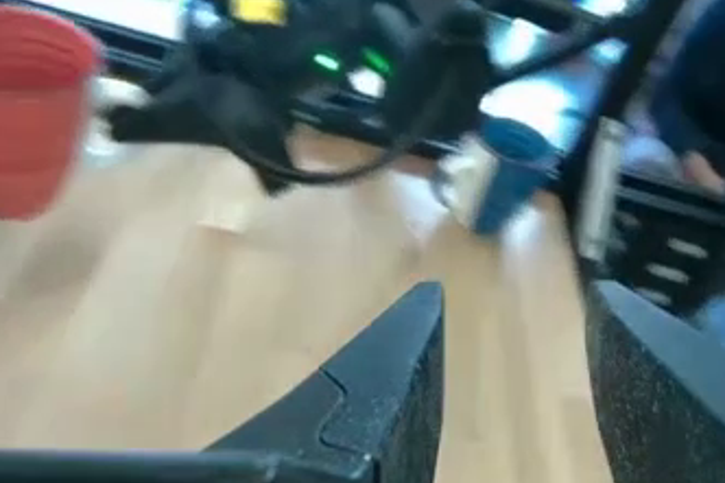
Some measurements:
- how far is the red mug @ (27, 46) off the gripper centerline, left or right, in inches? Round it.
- Left: 10 inches.
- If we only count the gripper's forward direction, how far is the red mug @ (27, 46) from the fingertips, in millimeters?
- About 314 millimeters.
